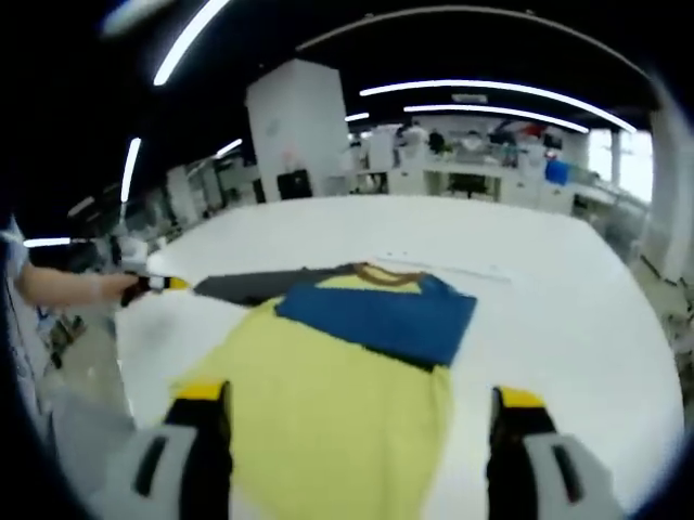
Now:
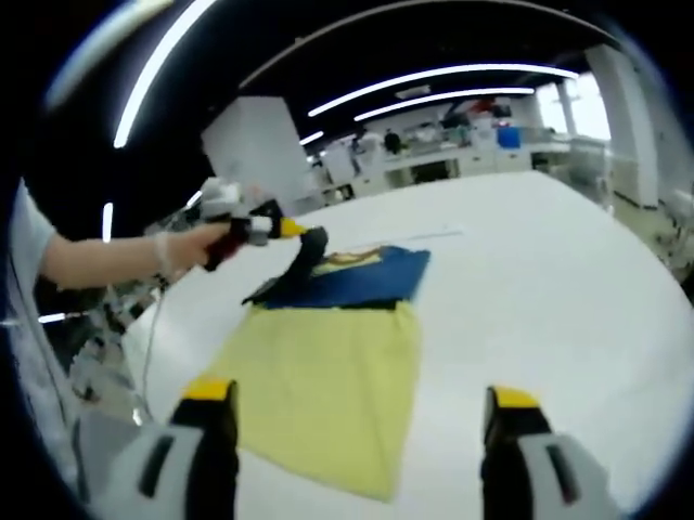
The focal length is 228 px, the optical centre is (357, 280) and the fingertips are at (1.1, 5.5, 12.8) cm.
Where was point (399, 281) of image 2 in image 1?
[439, 336]
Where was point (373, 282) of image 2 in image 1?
[409, 327]
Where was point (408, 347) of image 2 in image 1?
[438, 427]
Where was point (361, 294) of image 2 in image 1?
[393, 338]
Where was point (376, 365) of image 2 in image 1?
[399, 436]
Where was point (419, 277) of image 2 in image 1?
[461, 335]
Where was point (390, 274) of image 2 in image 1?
[430, 322]
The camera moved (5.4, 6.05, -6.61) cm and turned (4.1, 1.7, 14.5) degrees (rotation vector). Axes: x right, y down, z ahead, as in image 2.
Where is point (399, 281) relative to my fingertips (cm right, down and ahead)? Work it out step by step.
Match in image 1: (439, 336)
Lens distortion: too large to triangulate
Depth by eye ≈ 35.4 cm
Right of the camera = (x − centre x) × depth ÷ focal length = (399 − 357) × 35.4 ÷ 228 = 6.5 cm
Down from the camera = (y − centre y) × depth ÷ focal length = (281 − 280) × 35.4 ÷ 228 = 0.2 cm
Offset = (right, down, depth) − fingertips = (6.5, 0.2, 35.4) − (1.1, 5.5, 12.8) = (5.4, -5.3, 22.6) cm
Between the fingers? no
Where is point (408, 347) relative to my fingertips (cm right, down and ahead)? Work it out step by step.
Match in image 1: (438, 427)
Lens distortion: too large to triangulate
Depth by eye ≈ 24.8 cm
Right of the camera ≈ 5.7 cm
Down from the camera ≈ 7.7 cm
Offset = (right, down, depth) − fingertips = (5.7, 7.7, 24.8) − (1.1, 5.5, 12.8) = (4.6, 2.2, 12.0) cm
Between the fingers? no
